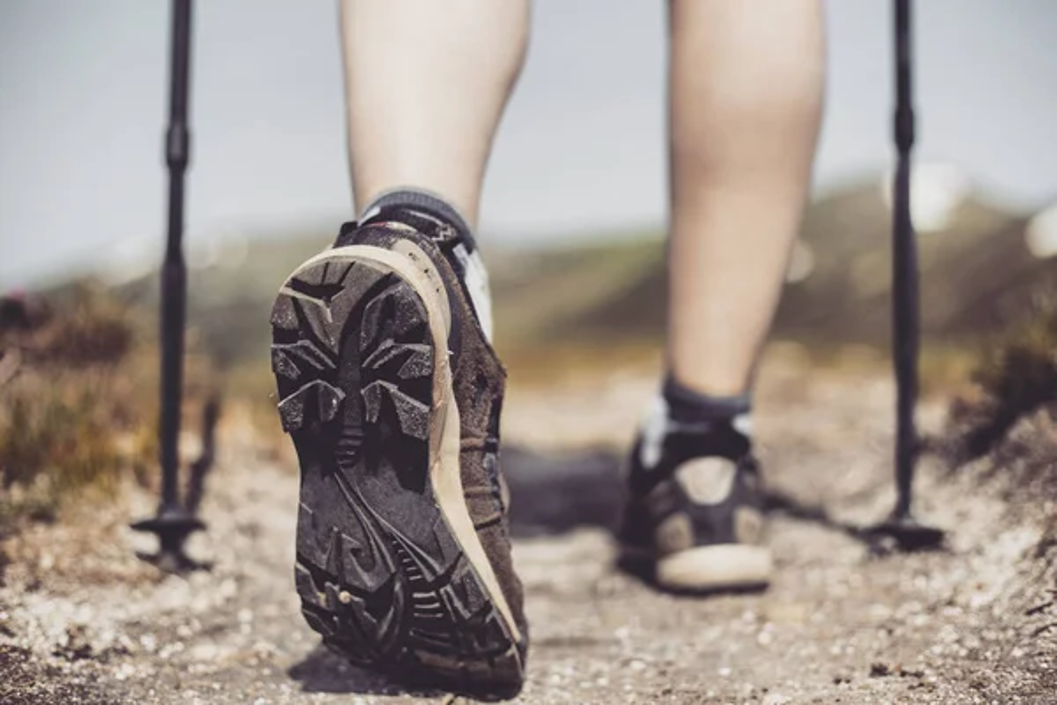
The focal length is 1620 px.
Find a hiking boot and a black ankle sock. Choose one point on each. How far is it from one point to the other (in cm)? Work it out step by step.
Hiking boot: at (402, 450), depth ≈ 91.6 cm
Black ankle sock: at (421, 208), depth ≈ 97.9 cm
Gap across the image ≈ 14.2 cm
Depth gap = 97.9 − 91.6 = 6.3 cm
Straight-line distance = √(gap across the image² + depth gap²) = √(14.2² + 6.3²) = 15.5 cm
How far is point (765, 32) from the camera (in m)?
1.15
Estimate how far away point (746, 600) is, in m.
1.23
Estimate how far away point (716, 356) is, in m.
1.20
